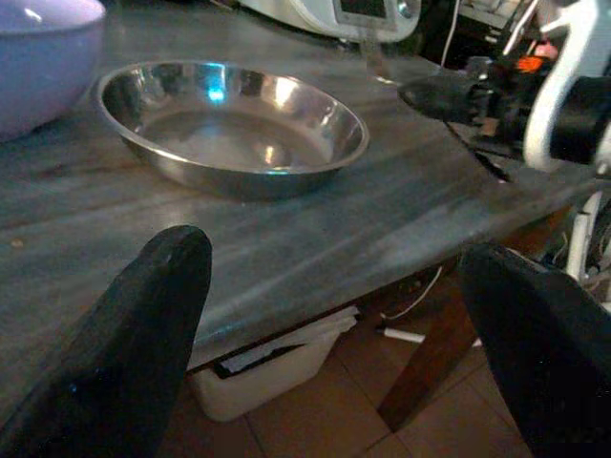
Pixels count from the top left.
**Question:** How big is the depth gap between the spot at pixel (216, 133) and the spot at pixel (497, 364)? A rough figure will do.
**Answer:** 17 centimeters.

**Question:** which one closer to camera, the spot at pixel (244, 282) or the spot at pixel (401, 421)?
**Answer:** The spot at pixel (244, 282).

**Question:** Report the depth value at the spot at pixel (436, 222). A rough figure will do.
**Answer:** 24 centimeters.

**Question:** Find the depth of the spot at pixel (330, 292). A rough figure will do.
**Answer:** 18 centimeters.

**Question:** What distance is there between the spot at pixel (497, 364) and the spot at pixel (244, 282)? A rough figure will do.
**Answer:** 11 centimeters.

